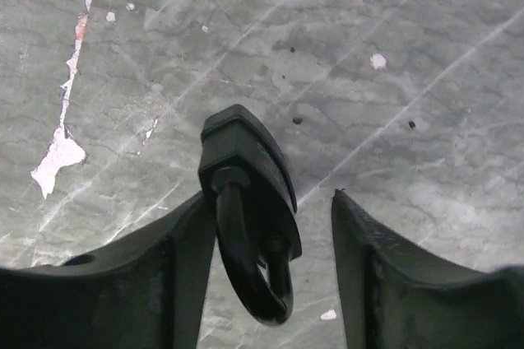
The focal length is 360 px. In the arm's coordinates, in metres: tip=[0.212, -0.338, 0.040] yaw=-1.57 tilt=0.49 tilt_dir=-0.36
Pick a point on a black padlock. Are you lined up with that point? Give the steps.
Black padlock: at (243, 168)
Going straight down, the gripper lands at: (275, 195)
Offset right in the image ≈ -0.014 m
Offset up in the image ≈ 0.023 m
Image right, in the arm's axes = (cos(yaw), sin(yaw)) = (cos(-1.57), sin(-1.57)) = (0.001, -1.000)
Image up, in the arm's axes = (-sin(yaw), cos(yaw)) = (1.000, 0.001)
Move = offset right · image right + offset up · image up = -0.014 · (0.001, -1.000) + 0.023 · (1.000, 0.001) = (0.023, 0.014) m
Goal = tip + move = (0.212, -0.338) + (0.023, 0.014) = (0.235, -0.324) m
Distance to move = √(0.023² + 0.014²) = 0.027 m
Lined up (within 0.02 m)? 0.027 ≥ 0.02, so no
